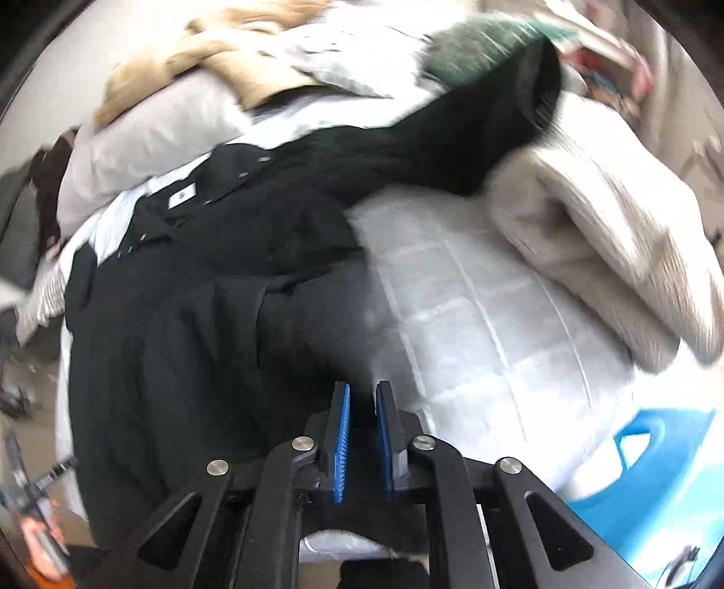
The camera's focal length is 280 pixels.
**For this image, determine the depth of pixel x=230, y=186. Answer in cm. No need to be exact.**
42 centimeters

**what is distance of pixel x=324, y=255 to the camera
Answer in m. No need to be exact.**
0.28 meters

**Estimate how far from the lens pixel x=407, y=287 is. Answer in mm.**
262 millimeters

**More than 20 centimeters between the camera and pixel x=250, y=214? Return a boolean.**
True

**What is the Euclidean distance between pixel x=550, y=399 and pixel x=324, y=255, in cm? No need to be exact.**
26 centimeters

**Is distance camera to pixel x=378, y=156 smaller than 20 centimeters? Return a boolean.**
False

